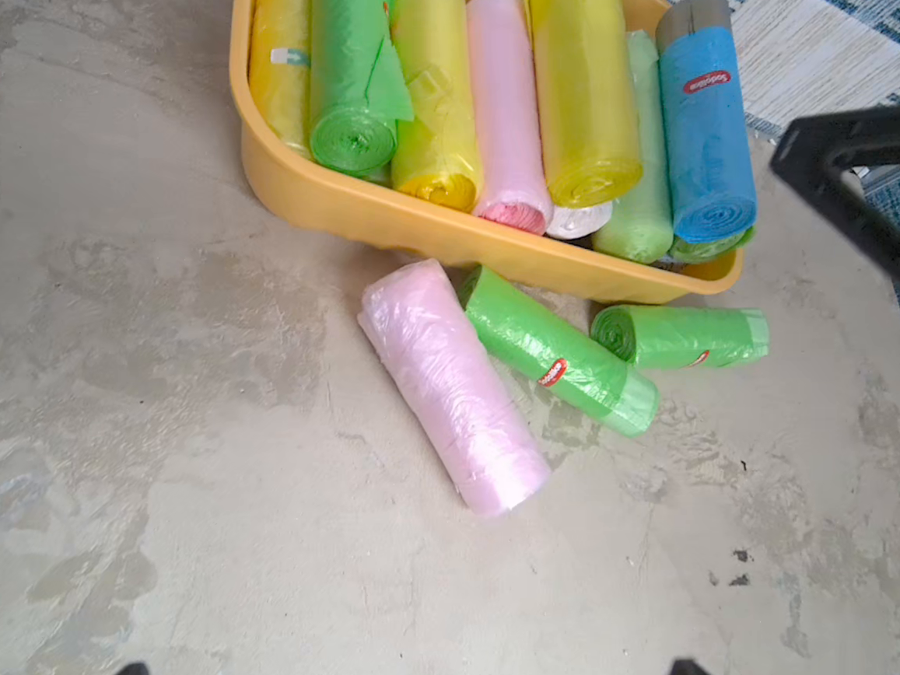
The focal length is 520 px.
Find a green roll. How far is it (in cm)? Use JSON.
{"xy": [527, 337], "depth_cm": 30.8}
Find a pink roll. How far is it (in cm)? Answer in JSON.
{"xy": [414, 320], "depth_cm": 27.3}
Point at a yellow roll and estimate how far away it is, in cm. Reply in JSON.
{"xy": [574, 6], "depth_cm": 27.5}
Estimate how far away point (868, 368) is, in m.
0.522
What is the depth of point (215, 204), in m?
0.292
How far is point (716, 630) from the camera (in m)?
0.358
